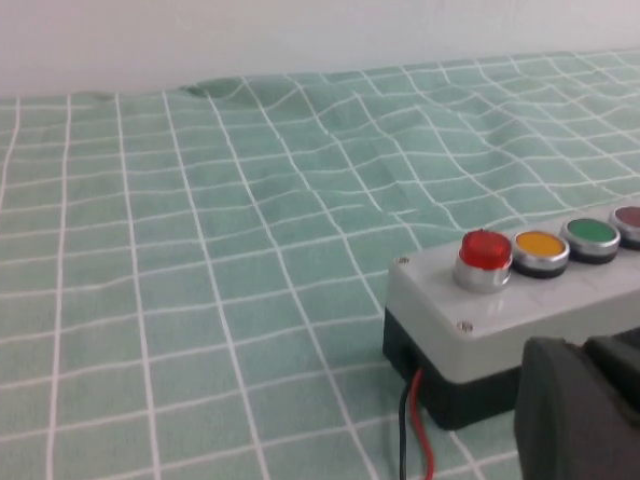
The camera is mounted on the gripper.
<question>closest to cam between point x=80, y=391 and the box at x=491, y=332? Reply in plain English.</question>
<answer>Between point x=80, y=391 and the box at x=491, y=332, the one closer to the camera is the box at x=491, y=332.</answer>
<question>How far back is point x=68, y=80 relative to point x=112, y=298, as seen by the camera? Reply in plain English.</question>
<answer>The extra depth of point x=68, y=80 over point x=112, y=298 is 245 millimeters.</answer>
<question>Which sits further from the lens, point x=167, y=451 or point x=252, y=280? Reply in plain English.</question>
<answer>Ranking point x=252, y=280 and point x=167, y=451 by depth, the farther comes out as point x=252, y=280.</answer>
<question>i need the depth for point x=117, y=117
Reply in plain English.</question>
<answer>In this image, the depth of point x=117, y=117 is roughly 645 millimeters.</answer>
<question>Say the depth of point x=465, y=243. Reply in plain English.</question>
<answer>Looking through the camera, point x=465, y=243 is about 317 millimeters away.</answer>
